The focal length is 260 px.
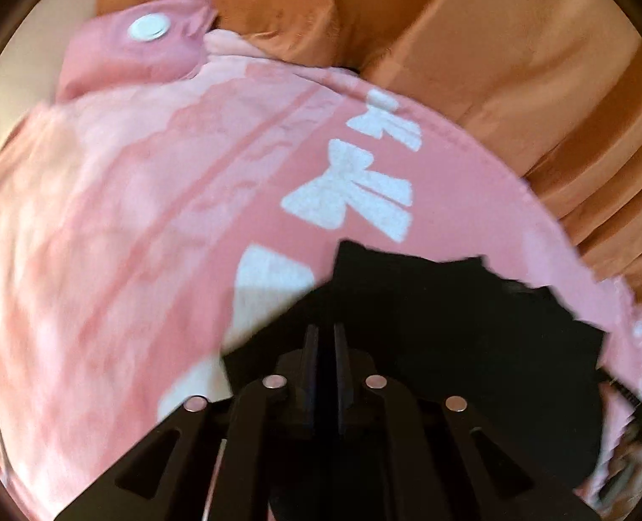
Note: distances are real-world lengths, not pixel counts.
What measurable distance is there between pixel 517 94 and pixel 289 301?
1.196ft

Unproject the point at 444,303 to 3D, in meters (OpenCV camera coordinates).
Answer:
(0.083, 0.029, 0.160)

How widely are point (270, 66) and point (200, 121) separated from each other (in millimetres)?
127

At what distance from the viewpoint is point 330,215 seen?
0.188 m

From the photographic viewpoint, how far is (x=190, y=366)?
0.113 m

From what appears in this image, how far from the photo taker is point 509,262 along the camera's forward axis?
0.771 ft

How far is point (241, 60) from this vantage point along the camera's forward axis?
0.239 m

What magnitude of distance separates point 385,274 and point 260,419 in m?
0.124

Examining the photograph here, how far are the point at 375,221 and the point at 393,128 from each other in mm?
157

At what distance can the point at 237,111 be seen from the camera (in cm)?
21.7

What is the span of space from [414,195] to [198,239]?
0.190m

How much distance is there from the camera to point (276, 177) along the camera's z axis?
0.191m

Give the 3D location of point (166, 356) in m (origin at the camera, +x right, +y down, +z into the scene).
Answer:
(-0.081, 0.049, 0.112)

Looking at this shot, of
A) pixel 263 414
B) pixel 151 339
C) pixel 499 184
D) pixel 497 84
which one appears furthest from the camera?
pixel 499 184

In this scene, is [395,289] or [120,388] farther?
[395,289]

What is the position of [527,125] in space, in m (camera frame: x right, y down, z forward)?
(0.289, -0.195, 0.244)

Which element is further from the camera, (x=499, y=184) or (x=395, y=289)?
(x=499, y=184)

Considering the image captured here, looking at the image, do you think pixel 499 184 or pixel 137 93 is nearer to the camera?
pixel 137 93

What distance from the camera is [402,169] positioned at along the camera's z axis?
0.246 metres

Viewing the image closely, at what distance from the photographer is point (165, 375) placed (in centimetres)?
10.7

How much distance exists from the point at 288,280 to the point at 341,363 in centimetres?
7.4

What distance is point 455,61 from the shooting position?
20.3 cm

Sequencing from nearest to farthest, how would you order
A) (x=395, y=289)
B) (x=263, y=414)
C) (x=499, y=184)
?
(x=263, y=414), (x=395, y=289), (x=499, y=184)
